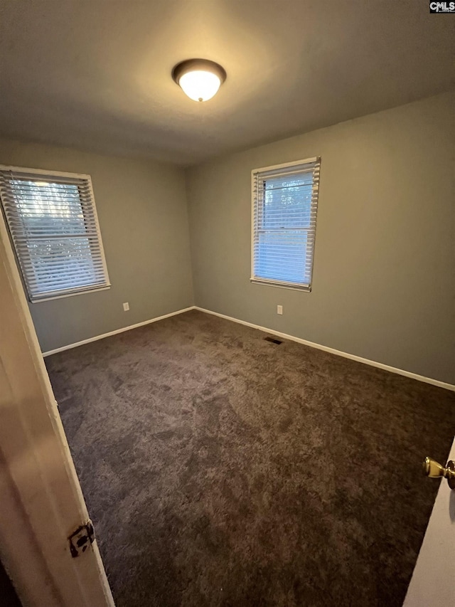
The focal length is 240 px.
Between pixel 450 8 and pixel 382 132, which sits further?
pixel 382 132

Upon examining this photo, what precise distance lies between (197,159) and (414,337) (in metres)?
3.35

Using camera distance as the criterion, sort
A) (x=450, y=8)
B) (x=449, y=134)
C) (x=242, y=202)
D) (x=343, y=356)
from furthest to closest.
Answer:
(x=242, y=202), (x=343, y=356), (x=449, y=134), (x=450, y=8)

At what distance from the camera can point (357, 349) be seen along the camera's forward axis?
261 cm

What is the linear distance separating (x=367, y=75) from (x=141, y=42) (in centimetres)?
138

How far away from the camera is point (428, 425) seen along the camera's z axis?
177 centimetres

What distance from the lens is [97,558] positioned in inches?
19.6

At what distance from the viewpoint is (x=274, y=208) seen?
295 cm

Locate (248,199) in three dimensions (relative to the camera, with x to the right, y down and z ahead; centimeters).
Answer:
(27, -134, 312)

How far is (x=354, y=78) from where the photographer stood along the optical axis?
62.2 inches

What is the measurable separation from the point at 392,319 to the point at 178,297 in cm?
309

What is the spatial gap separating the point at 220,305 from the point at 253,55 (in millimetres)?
2998

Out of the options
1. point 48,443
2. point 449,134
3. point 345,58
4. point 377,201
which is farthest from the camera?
point 377,201

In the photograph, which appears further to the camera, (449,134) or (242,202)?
(242,202)

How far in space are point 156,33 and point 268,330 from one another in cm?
295

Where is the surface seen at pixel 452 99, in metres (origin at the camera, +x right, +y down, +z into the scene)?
(1.60, -1.45, 1.73)

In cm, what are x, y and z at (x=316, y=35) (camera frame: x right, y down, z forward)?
(45, -136, 123)

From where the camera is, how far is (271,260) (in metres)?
3.15

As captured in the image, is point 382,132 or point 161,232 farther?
point 161,232

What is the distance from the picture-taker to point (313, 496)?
134cm

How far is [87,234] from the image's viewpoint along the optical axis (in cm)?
304

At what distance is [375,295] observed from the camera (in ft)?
7.79

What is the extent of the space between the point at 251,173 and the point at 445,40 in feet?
6.40
